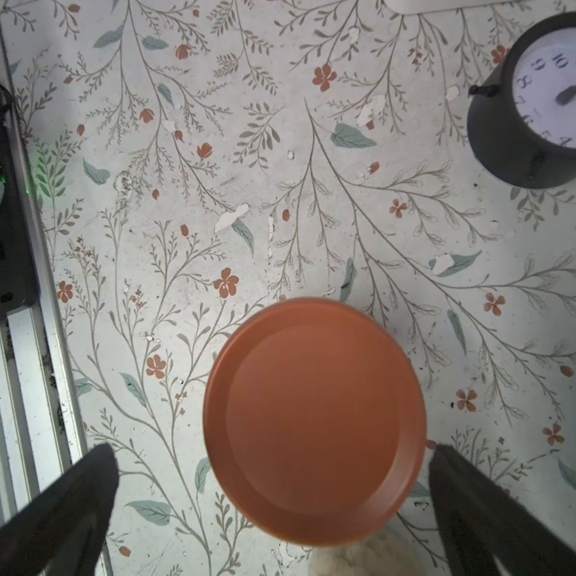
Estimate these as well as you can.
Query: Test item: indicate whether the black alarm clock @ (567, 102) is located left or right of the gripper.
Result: right
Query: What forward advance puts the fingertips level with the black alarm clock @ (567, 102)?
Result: approx. 16.0 cm
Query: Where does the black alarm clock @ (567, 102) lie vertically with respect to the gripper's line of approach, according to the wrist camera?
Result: up by 9.1 cm
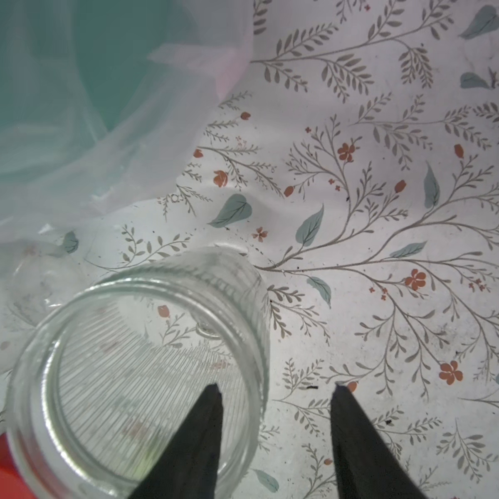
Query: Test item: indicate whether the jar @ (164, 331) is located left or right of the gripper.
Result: left
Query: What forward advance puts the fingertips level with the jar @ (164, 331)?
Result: approx. 10.2 cm
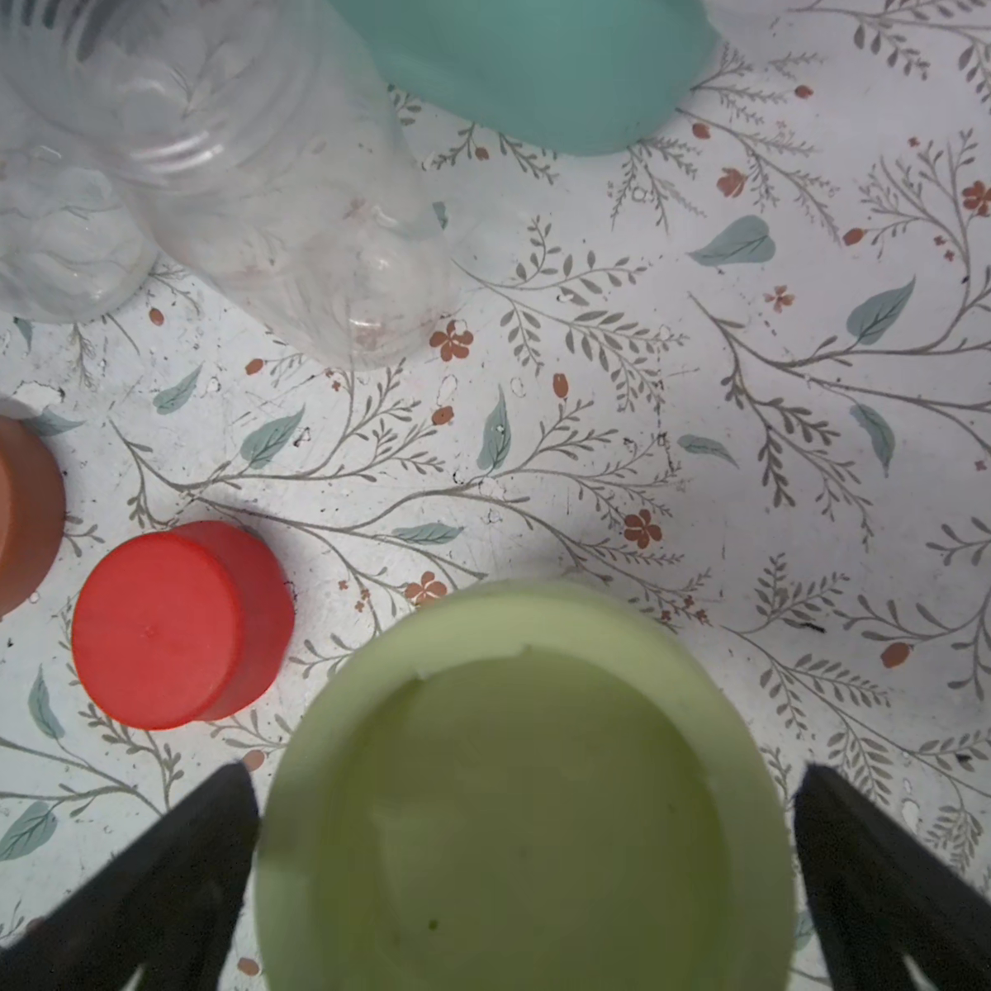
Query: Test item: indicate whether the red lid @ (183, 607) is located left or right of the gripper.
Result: left
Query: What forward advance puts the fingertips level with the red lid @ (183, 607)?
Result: approx. 9.4 cm
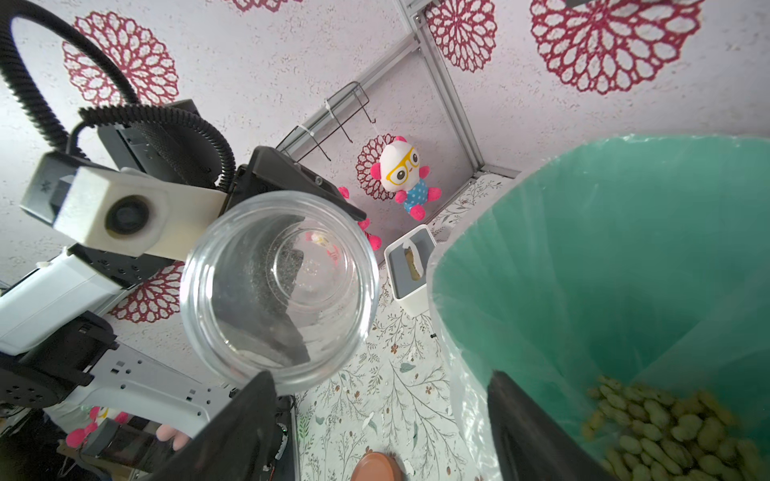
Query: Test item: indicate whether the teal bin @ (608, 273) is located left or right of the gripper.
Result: right
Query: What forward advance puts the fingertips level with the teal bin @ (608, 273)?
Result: approx. 16.4 cm
